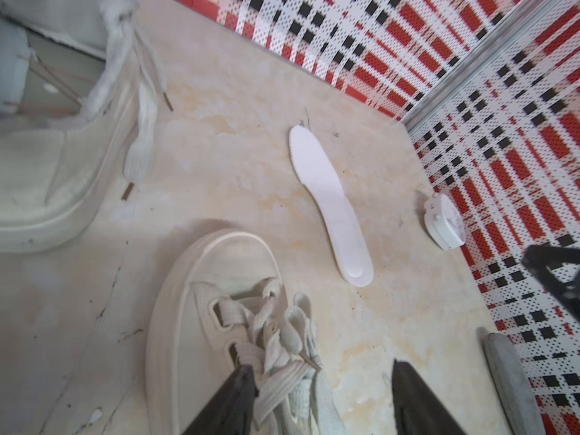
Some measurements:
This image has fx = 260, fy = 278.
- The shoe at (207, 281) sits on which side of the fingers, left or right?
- left
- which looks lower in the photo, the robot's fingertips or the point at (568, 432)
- the point at (568, 432)
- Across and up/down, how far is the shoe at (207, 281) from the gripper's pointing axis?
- 8.2 centimeters left and 2.7 centimeters down
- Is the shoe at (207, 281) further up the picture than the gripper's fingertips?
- yes
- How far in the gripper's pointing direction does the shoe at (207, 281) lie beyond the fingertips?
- 8.9 centimeters
